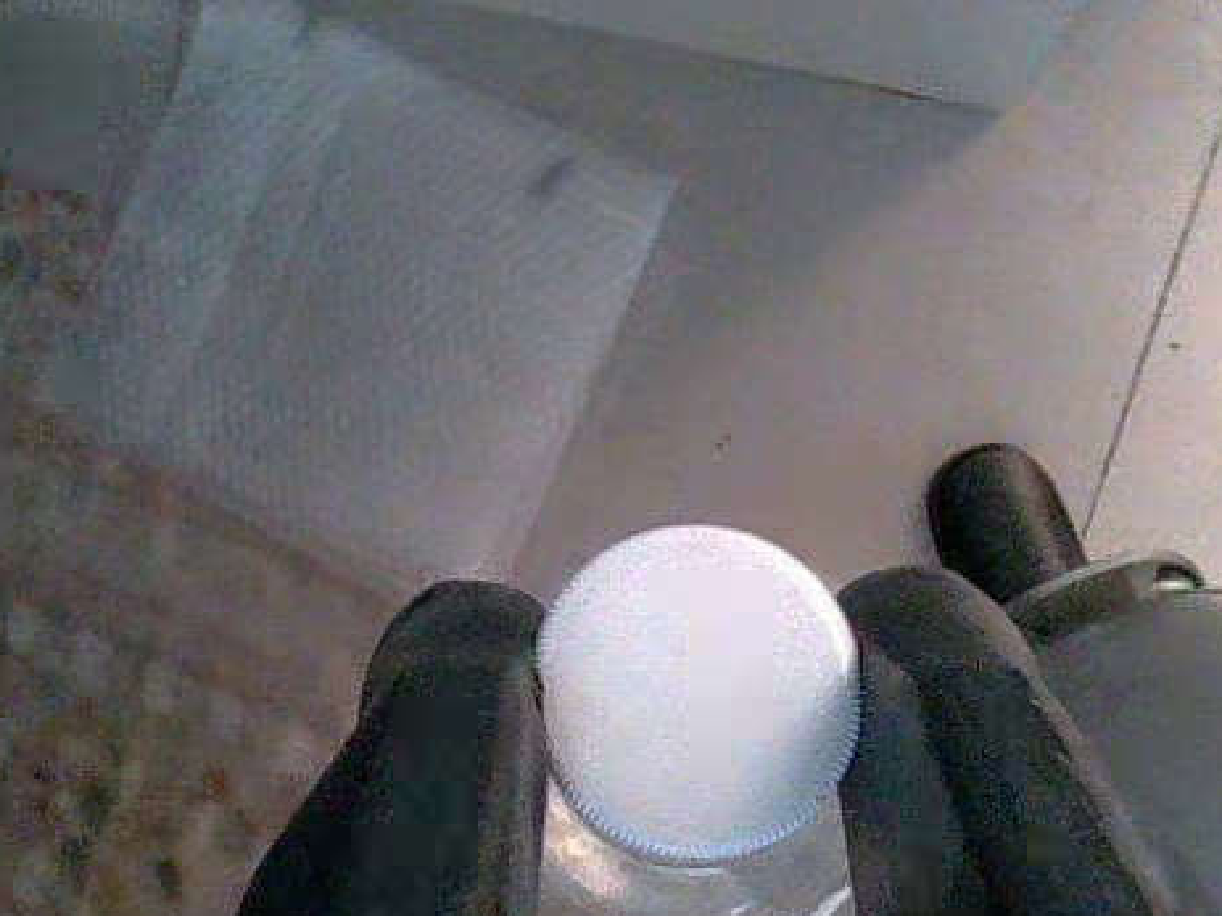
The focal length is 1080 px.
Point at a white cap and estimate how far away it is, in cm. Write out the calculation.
Location: (700, 682)
Opposite edges: (682, 529), (721, 859)
Size in pixels = √((721 − 682)² + (859 − 529)²) = 332 px
Real size ≈ 2.8 cm
Distance from the camera = focal length × real size / size in pixels = 1080 × 2.8 / 332 = 9.1 cm
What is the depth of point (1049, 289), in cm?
58.6
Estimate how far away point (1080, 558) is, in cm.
58.7
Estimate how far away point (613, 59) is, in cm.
60.4
